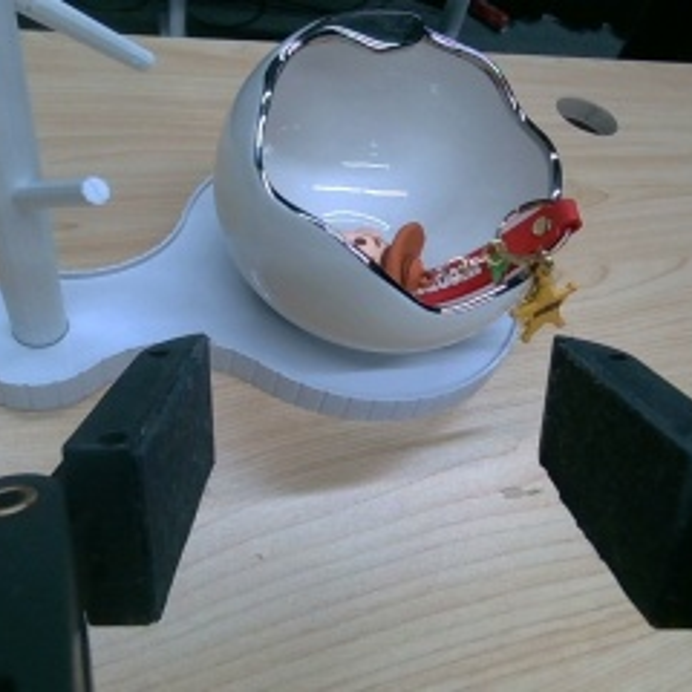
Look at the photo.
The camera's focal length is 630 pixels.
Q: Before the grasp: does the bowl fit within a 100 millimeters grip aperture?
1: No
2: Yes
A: 1: No
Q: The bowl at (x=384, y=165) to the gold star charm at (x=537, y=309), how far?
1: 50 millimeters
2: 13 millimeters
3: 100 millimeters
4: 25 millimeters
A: 3: 100 millimeters
